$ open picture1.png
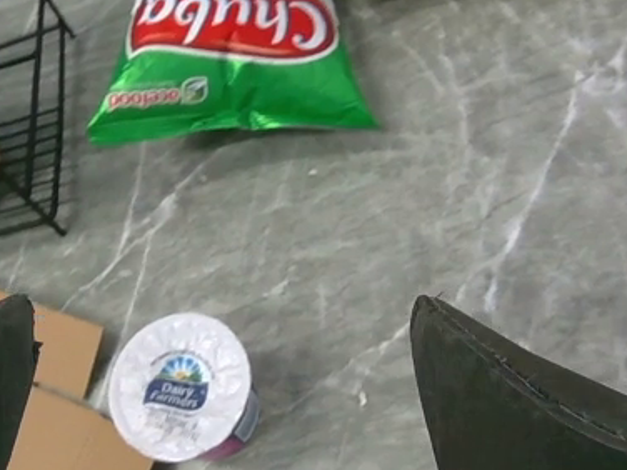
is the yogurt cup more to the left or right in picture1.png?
left
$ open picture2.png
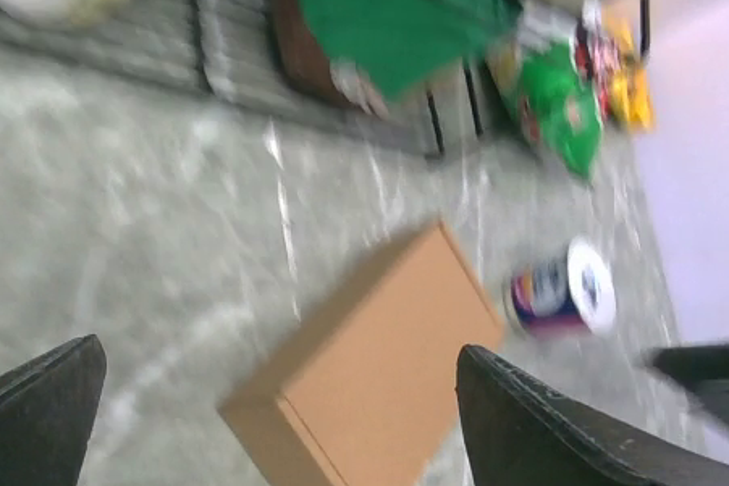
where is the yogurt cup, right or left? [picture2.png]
right
